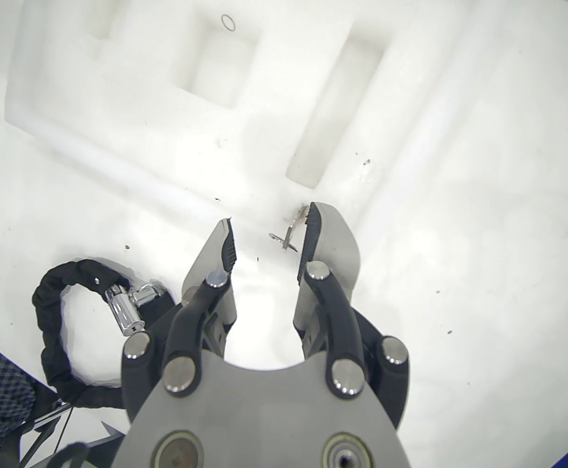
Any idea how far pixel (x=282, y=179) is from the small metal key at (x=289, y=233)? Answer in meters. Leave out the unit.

0.036

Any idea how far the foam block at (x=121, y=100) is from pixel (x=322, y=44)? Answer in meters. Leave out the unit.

0.141

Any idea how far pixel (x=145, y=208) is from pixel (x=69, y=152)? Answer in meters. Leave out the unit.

0.070

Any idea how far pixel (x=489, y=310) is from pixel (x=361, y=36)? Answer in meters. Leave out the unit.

0.232

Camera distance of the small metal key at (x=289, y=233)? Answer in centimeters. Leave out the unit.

14.8

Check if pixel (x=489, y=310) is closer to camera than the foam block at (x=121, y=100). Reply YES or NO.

NO

